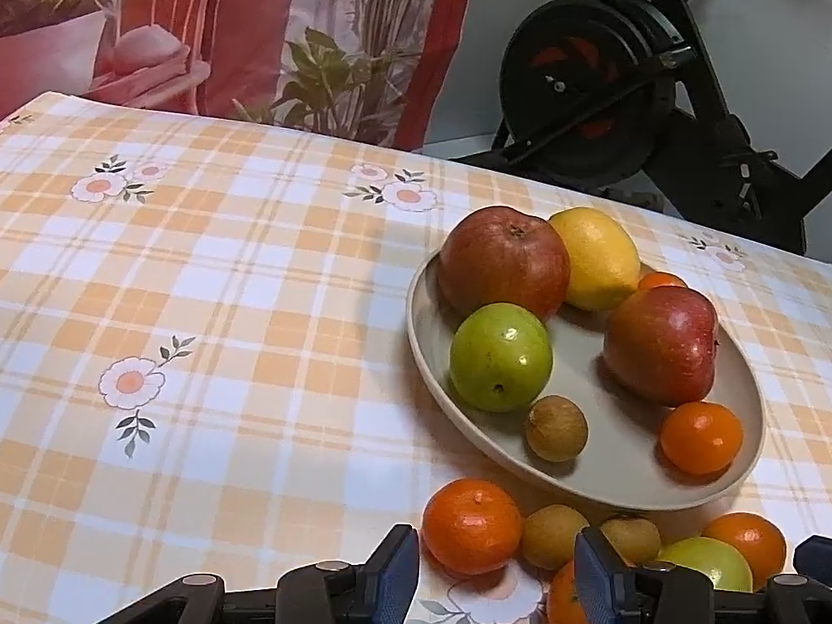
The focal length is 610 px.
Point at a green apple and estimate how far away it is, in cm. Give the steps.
Position in the image: (499, 358)
Edge pixels: (500, 303), (500, 412)
Apparent size = 412 - 303 = 109 px
Physical size ≈ 4.7 cm
Distance from the camera = focal length * physical size / apparent size = 610 * 4.7 / 109 = 26.3 cm
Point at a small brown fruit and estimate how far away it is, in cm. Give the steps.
Position in the image: (553, 423)
Edge pixels: (556, 396), (556, 462)
Apparent size = 462 - 396 = 66 px
Physical size ≈ 2.8 cm
Distance from the camera = focal length * physical size / apparent size = 610 * 2.8 / 66 = 25.9 cm
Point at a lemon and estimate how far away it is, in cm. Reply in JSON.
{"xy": [603, 259], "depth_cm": 31.6}
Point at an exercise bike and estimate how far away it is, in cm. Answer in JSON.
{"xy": [594, 70], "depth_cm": 120.5}
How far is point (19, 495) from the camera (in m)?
0.18
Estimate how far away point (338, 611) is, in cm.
9.8
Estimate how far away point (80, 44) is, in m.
0.40
